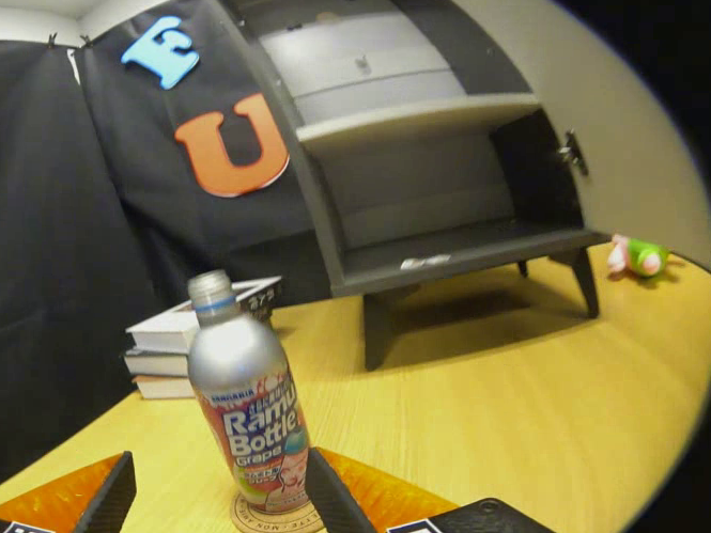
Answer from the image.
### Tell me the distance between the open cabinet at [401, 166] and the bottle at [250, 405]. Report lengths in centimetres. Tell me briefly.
Roughly 52.7 cm in a straight line.

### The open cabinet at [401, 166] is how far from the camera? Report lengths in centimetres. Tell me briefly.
It's roughly 58.7 cm from the lens.

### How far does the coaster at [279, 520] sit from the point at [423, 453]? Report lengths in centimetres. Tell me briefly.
Somewhere around 14.6 cm.

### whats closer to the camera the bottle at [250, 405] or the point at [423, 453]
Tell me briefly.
I'd say the bottle at [250, 405].

